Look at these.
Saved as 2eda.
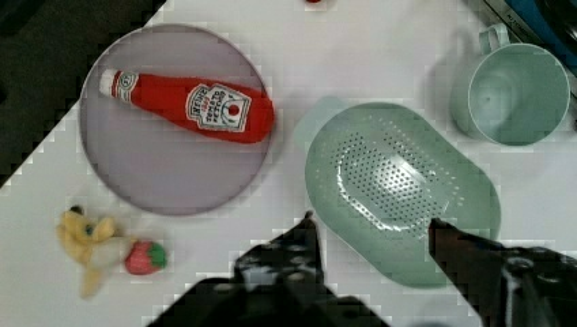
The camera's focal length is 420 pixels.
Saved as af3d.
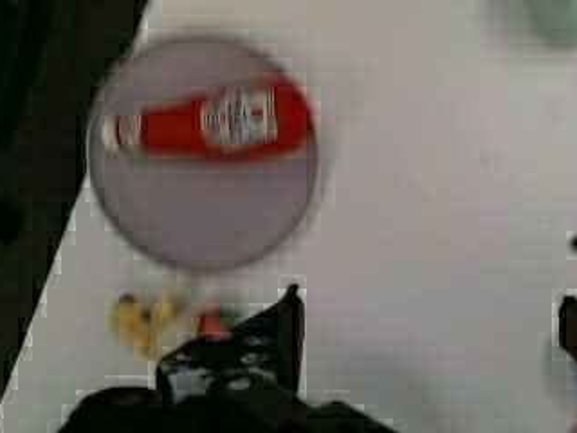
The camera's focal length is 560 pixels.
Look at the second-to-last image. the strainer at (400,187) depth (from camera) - 53.0 centimeters.
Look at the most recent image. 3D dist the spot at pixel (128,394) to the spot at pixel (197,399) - 1.3 centimeters.
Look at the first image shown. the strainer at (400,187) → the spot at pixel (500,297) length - 41.0 centimeters.
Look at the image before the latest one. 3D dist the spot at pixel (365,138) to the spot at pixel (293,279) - 43.4 centimeters.
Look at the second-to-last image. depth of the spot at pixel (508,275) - 12.2 centimeters.
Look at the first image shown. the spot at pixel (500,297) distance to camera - 12.6 centimeters.
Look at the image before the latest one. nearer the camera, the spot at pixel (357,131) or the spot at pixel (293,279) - The spot at pixel (293,279).
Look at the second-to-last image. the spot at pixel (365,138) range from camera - 52.9 centimeters.
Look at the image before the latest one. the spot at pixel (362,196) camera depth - 53.1 centimeters.
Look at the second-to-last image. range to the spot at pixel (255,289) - 11.0 centimeters.
